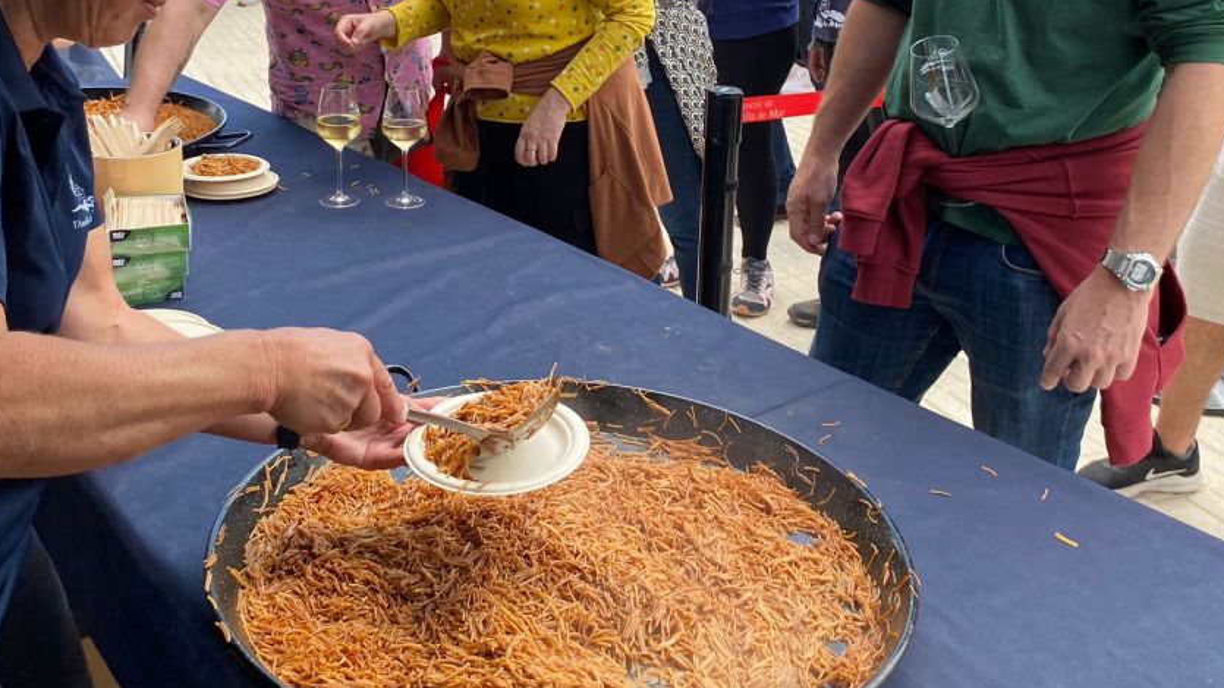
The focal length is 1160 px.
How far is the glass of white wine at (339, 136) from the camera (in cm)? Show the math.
Opposite edges: (338, 80), (337, 208)
True size ~ 28.0 cm
Apparent size = sqrt((338 - 337)**2 + (208 - 80)**2) = 128 px
Distance from the camera = focal length * true size / apparent size = 1160 * 28.0 / 128 = 253.8 cm
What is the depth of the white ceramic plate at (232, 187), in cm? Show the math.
Opposite edges: (184, 190), (279, 183)
True size ~ 21.6 cm
Apparent size = sqrt((279 - 184)**2 + (190 - 183)**2) = 95 px
Distance from the camera = focal length * true size / apparent size = 1160 * 21.6 / 95 = 263.7 cm
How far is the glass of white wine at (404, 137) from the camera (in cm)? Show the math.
Opposite edges: (404, 87), (404, 210)
True size ~ 27.1 cm
Apparent size = 210 - 87 = 123 px
Distance from the camera = focal length * true size / apparent size = 1160 * 27.1 / 123 = 255.6 cm
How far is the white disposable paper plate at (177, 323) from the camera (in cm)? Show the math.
Opposite edges: (142, 311), (222, 329)
True size ~ 13.4 cm
Apparent size = sqrt((222 - 142)**2 + (329 - 311)**2) = 82 px
Distance from the camera = focal length * true size / apparent size = 1160 * 13.4 / 82 = 189.6 cm
